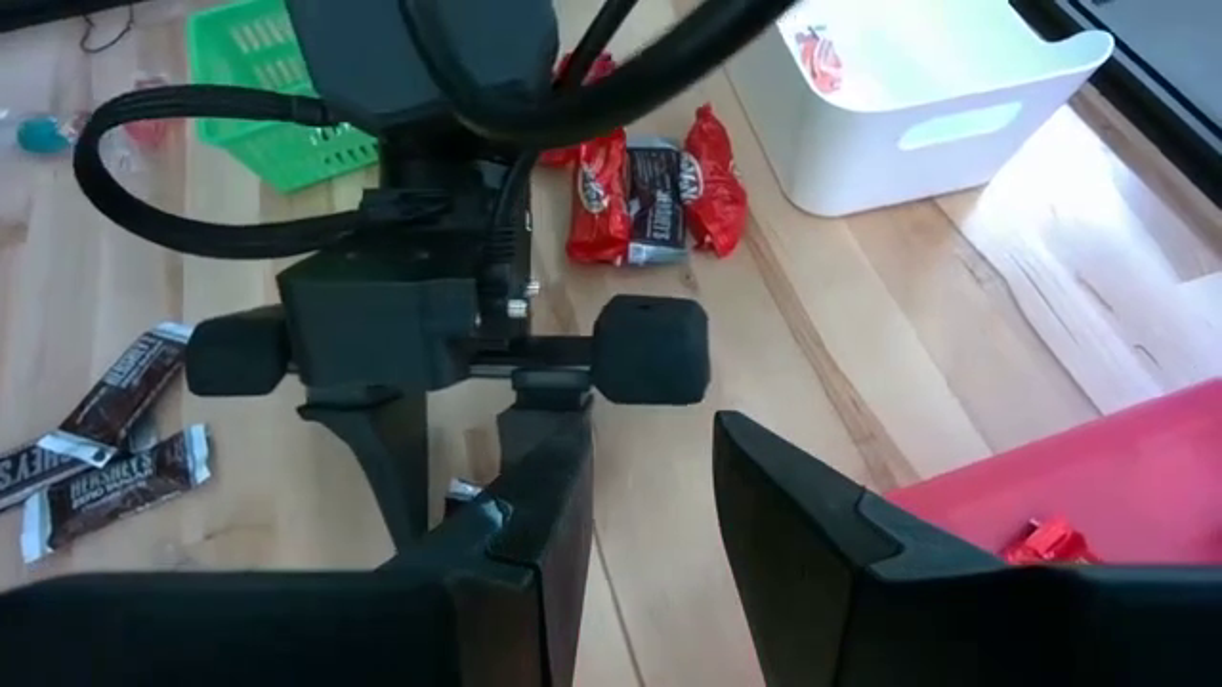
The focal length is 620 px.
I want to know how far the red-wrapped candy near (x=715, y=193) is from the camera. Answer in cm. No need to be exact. 32
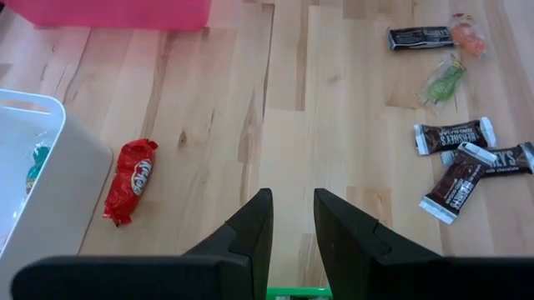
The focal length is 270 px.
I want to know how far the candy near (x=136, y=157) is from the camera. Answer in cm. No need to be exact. 26
